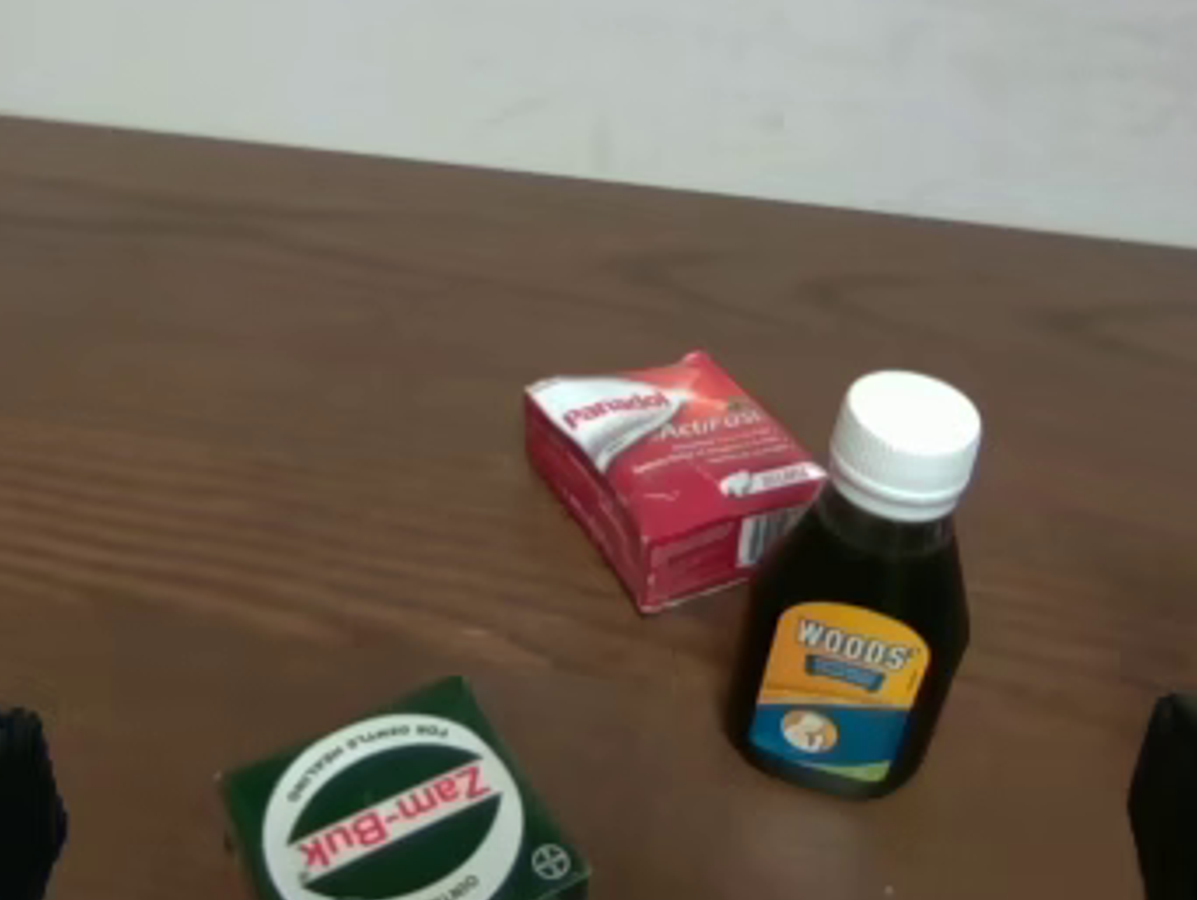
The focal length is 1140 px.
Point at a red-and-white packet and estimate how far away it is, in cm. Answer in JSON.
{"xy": [673, 464], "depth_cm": 34.8}
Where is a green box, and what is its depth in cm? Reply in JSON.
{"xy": [414, 866], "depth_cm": 23.8}
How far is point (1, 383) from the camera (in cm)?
42.3
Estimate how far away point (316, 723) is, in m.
0.300
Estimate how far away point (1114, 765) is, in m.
0.305
